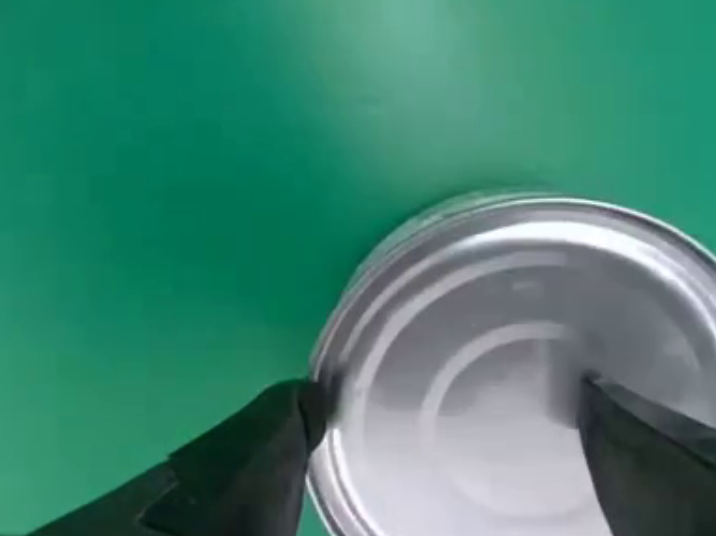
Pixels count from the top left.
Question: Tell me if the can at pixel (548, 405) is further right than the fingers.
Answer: Yes.

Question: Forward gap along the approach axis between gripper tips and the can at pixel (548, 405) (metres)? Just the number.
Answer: 0.008

